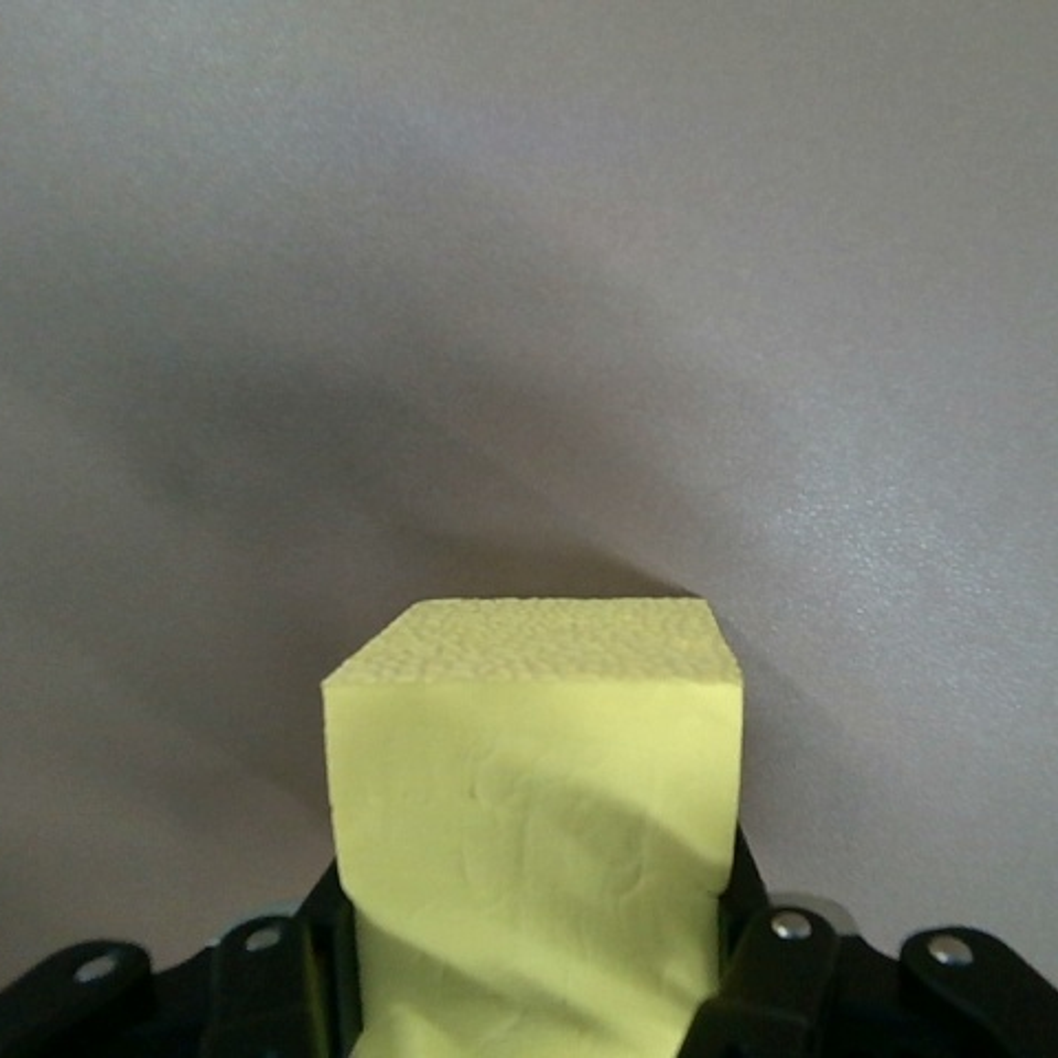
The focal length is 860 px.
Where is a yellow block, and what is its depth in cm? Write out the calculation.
Pixel: (536, 750)
Edges: (333, 828), (732, 828)
Apparent span = 732 - 333 = 399 px
Physical span: about 5.6 cm
Distance = focal length * physical span / apparent span = 860 * 5.6 / 399 = 12.1 cm
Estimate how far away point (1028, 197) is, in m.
0.16
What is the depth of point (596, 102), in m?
0.16
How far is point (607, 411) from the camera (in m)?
0.17
